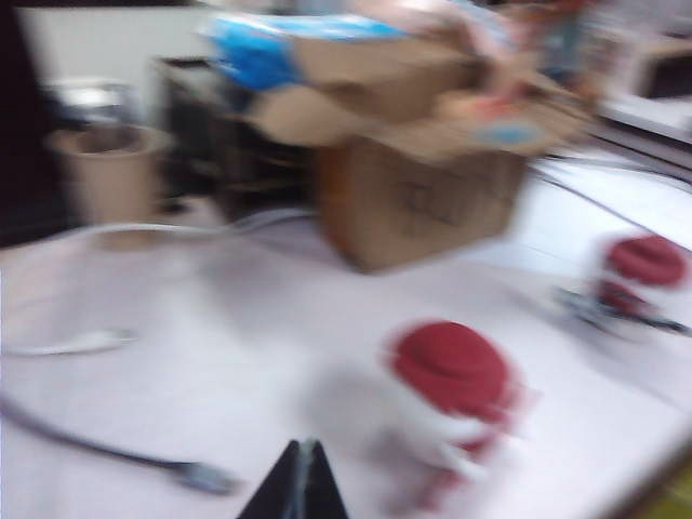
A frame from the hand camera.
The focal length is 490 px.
Q: depth from camera for the box at [433, 207]
Round it.
A: around 16 inches
Q: The point at [518, 452] is how far from the camera? Round it.
A: around 11 inches
Q: For this image, determine the depth of the desk at [217, 358]. Round it.
A: around 13 inches
